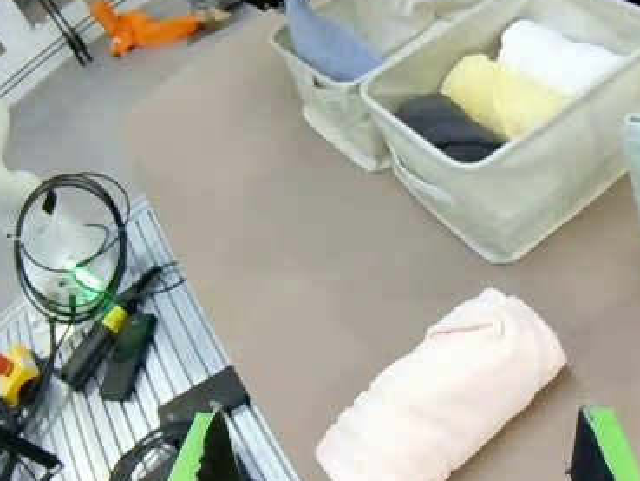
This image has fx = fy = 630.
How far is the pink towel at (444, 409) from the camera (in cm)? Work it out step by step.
Real size ≈ 9.8 cm
Edge pixels: (398, 361), (481, 447)
Apparent size = √((481 − 398)² + (447 − 361)²) = 120 px
Distance from the camera = focal length × real size ÷ apparent size = 630 × 9.8 ÷ 120 = 51.5 cm
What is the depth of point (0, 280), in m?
2.570
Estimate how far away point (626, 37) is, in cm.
64.6
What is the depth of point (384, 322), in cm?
63.5
